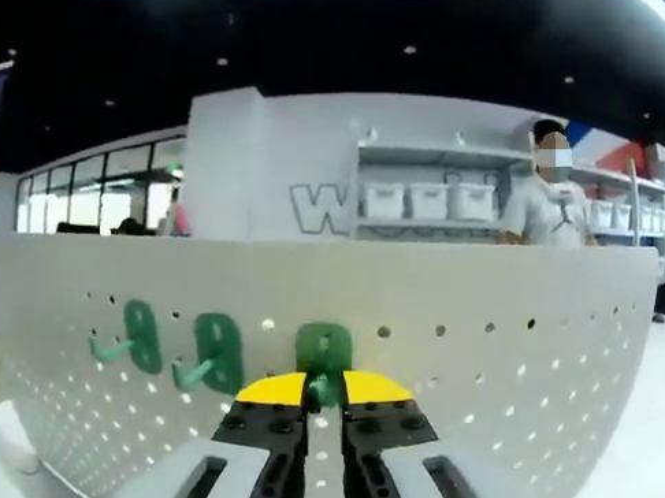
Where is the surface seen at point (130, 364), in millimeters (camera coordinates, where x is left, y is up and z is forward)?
(122, -73, 136)

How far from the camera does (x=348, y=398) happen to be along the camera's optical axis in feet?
0.280

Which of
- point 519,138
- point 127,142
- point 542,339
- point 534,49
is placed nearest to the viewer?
point 542,339

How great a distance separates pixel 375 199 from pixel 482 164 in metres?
1.154

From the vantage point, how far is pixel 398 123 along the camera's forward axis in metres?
2.493

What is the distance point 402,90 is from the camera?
98.75 inches

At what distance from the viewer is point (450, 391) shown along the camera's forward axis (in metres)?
0.122

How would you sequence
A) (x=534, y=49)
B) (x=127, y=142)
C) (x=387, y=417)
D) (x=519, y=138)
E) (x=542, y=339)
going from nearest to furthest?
(x=387, y=417) < (x=542, y=339) < (x=534, y=49) < (x=519, y=138) < (x=127, y=142)

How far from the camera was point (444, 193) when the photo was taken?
194.4cm

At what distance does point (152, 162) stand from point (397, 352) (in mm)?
4123

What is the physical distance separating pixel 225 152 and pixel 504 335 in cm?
276.0

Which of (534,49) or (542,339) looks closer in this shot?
(542,339)

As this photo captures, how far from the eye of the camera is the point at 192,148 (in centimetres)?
247.5

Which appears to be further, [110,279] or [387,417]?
[110,279]

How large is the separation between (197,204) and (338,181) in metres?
1.333

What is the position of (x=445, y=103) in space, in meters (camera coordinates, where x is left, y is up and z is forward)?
(-1.123, 1.417, 2.437)

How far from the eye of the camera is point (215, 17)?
1537mm

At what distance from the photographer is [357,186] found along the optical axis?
1.984 metres

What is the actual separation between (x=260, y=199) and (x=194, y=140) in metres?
0.915

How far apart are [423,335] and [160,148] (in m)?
4.088

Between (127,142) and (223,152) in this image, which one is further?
(127,142)

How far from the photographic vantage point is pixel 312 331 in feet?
0.411

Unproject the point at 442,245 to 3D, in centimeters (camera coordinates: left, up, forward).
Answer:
(-4.8, 0.1, 12.0)
